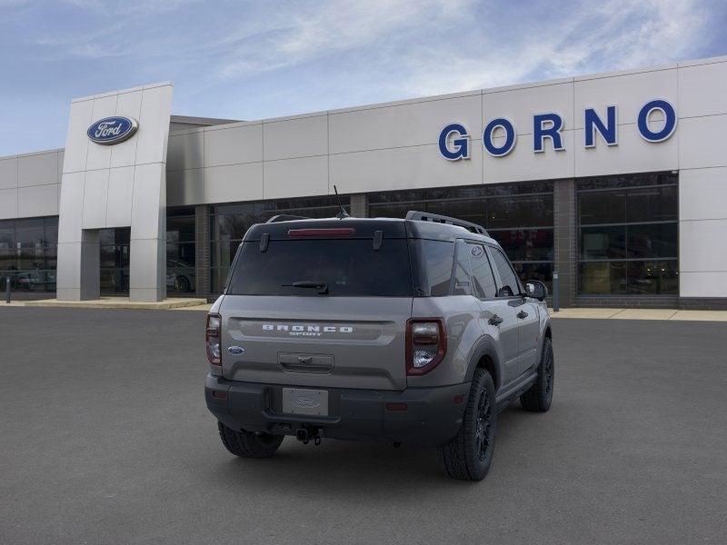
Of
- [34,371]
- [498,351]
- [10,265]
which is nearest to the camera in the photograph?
[498,351]

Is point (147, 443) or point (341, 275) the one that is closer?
point (341, 275)

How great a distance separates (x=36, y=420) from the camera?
685cm

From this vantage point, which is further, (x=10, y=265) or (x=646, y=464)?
(x=10, y=265)

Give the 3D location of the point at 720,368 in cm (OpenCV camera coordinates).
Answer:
(506, 136, 965)

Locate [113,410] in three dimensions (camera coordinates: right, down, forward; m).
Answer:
(-2.67, 1.47, 7.27)

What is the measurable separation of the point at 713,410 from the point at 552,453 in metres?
2.57

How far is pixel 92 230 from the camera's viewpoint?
92.0ft

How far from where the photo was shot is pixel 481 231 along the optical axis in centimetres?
676

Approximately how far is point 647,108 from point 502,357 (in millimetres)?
17196

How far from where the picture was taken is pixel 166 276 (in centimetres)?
2866

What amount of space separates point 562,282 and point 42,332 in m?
15.0

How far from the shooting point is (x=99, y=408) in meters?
7.37

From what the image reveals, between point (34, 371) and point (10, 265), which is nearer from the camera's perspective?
point (34, 371)

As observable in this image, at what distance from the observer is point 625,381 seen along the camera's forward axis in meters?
8.66

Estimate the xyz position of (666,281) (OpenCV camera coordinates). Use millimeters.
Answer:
(9137, 260, 20516)

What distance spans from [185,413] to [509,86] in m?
17.8

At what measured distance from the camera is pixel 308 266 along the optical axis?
4758 millimetres

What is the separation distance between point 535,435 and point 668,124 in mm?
16591

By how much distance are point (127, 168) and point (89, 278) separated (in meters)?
5.01

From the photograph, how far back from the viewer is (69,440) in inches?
237

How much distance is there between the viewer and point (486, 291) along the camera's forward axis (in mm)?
5488

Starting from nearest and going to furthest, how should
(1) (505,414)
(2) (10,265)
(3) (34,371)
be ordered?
(1) (505,414), (3) (34,371), (2) (10,265)
